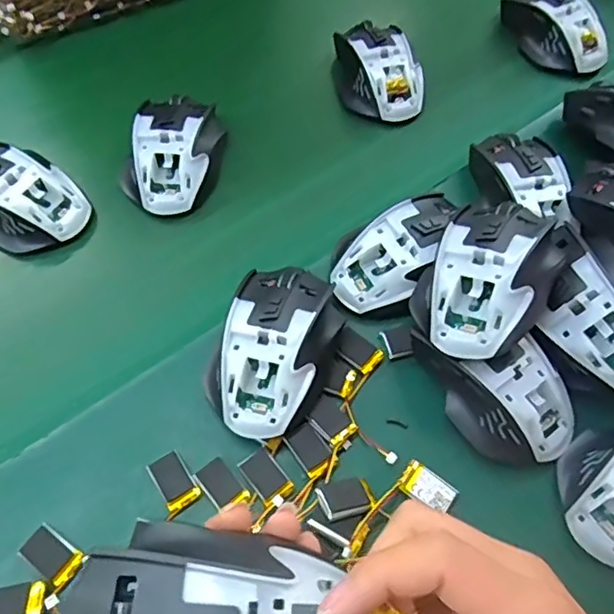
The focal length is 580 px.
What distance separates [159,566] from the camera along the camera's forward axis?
0.696 ft

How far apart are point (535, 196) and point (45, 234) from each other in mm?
359

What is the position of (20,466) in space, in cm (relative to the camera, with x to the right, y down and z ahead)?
(-17.0, 9.5, 34.3)

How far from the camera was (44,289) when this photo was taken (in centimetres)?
44.4

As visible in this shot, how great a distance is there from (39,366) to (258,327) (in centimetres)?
19.2

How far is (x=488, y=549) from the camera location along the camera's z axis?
0.678ft

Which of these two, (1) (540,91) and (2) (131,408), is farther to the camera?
(1) (540,91)

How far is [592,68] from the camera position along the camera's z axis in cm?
54.6

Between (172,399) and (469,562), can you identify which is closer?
(469,562)

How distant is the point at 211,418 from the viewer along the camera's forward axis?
1.192ft

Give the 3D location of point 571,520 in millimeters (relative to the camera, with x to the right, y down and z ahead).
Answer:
(152, 122, 332)

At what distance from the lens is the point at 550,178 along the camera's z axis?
0.419 metres

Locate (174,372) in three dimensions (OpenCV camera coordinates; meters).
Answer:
(-0.086, 0.043, 0.377)

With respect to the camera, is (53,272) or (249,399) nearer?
(249,399)

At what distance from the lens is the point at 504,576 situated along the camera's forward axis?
0.193 metres

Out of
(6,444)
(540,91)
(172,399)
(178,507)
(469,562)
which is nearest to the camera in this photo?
(469,562)

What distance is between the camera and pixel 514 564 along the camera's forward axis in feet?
0.670

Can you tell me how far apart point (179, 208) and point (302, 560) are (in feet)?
0.982

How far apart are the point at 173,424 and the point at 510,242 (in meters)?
0.233

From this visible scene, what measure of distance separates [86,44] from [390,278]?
0.622m

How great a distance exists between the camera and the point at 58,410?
0.433 metres

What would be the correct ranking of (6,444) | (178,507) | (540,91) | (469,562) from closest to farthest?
(469,562), (178,507), (6,444), (540,91)

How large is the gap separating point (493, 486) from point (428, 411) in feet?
0.191
